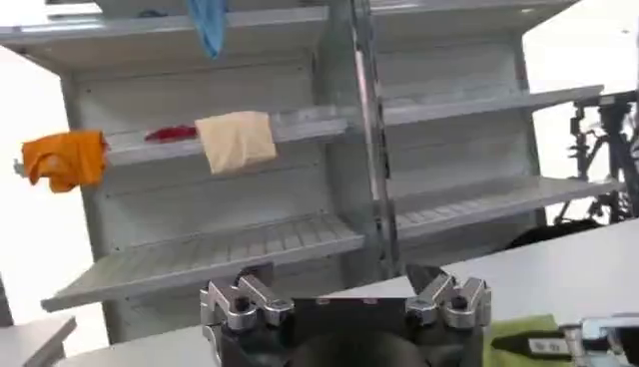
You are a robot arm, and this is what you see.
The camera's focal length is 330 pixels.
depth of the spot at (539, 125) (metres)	1.55
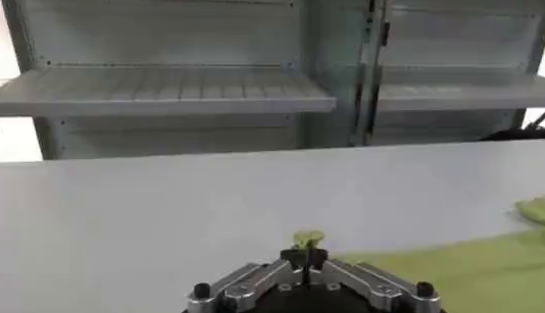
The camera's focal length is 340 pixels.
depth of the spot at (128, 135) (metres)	1.20
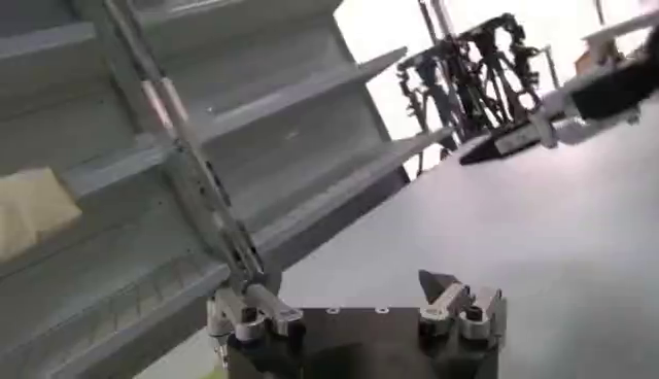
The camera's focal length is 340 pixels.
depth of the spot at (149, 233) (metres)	1.17
